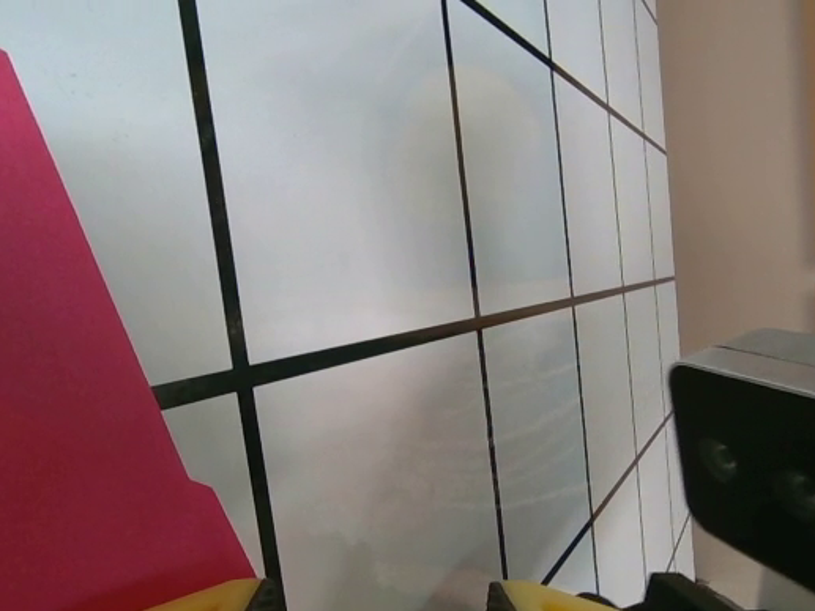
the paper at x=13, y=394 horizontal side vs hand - left
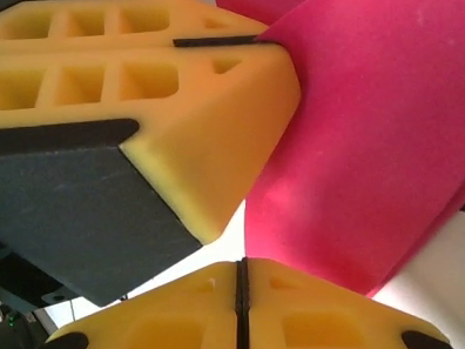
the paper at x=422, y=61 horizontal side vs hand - right
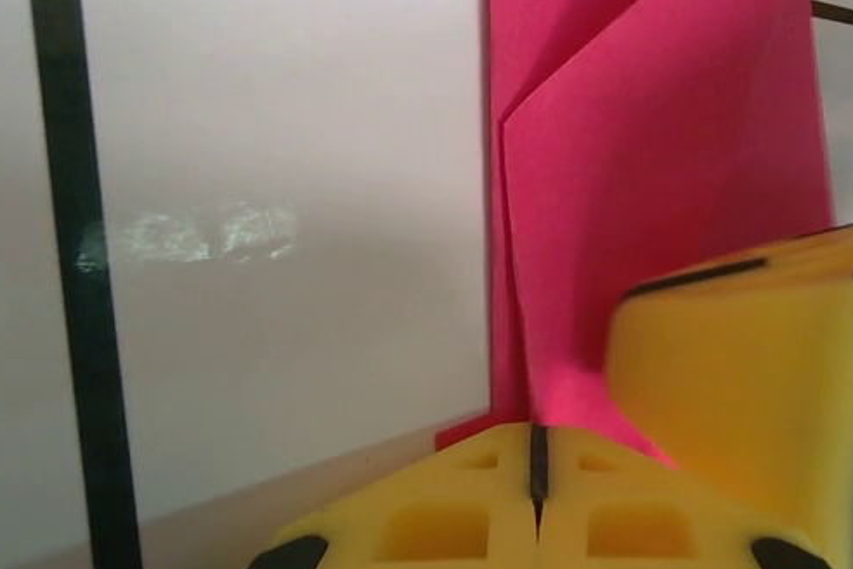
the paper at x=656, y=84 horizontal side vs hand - right
